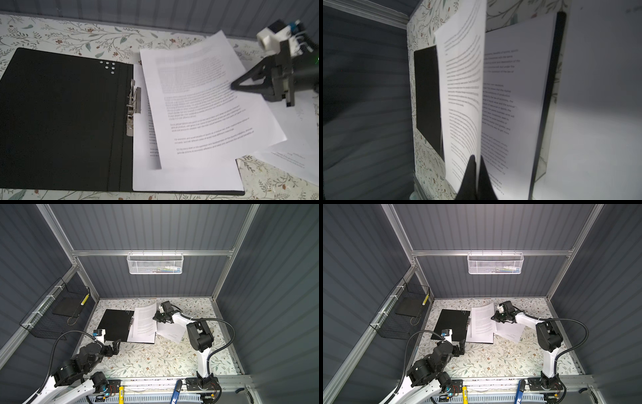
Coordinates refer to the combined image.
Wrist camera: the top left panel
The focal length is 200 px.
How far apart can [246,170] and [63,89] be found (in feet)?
1.352

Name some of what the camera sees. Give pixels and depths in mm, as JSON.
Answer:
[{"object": "folder", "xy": [39, 122], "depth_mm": 362}, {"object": "metal clip", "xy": [133, 110], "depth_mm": 420}]

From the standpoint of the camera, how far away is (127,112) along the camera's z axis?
41.5cm

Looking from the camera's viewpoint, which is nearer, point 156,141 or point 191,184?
point 191,184

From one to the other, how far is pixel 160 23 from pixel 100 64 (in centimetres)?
28.5

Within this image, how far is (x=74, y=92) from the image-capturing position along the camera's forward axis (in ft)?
1.386

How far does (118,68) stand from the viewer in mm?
496

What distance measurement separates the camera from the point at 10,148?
320mm

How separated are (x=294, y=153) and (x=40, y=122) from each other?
540 millimetres

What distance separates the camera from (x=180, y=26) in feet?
2.298

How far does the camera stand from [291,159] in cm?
43.0

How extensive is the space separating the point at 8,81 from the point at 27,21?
210 mm

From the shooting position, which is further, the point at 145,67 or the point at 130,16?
the point at 130,16

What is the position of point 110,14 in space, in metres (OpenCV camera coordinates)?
(-0.151, -0.239, 0.640)

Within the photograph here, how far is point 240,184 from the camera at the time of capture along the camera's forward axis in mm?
363

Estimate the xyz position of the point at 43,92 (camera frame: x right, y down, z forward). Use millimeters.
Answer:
(-240, -13, 406)

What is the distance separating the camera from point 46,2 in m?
0.589

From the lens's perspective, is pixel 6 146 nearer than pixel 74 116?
Yes
